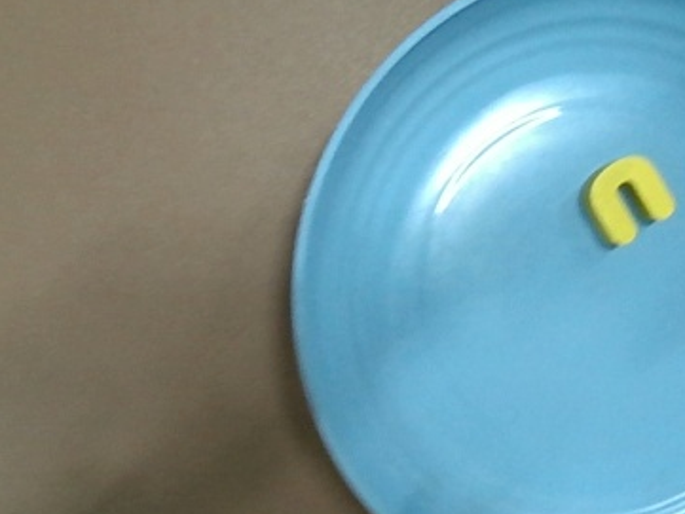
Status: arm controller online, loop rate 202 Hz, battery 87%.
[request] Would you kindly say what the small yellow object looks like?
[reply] A U-shaped piece, like a toy letter
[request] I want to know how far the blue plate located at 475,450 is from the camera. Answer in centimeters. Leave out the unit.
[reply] 23.0
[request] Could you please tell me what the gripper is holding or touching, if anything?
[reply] Nothing that can be seen
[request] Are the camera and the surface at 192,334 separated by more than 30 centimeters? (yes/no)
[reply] no
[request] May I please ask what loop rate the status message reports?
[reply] 202 Hz
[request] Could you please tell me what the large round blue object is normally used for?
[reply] Holding or serving food
